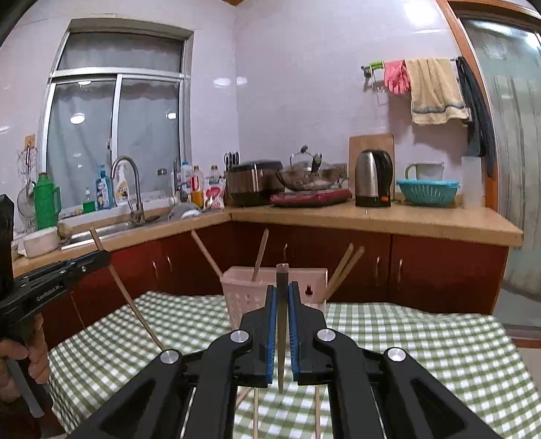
Seen from the camera, point x=330, y=261 lies at a depth of 738 millimeters.
The green checked tablecloth at x=428, y=348 has a depth from the camera of 293 millimeters.
A string stretched from point x=313, y=204 to point x=359, y=165 would measure 244 millimeters.
The distance of point x=221, y=192 from the green checked tablecloth at x=428, y=348 is about 1239 millimeters.
Judging by eye, point x=313, y=204 is 901 millimeters from the camera.
Point x=448, y=373 appears at a camera distance of 216 millimeters.
The distance of point x=451, y=144 from point x=400, y=269 is about 736 millimeters.
In this photo, of point x=400, y=269 and point x=451, y=144, the more distant one is point x=451, y=144.
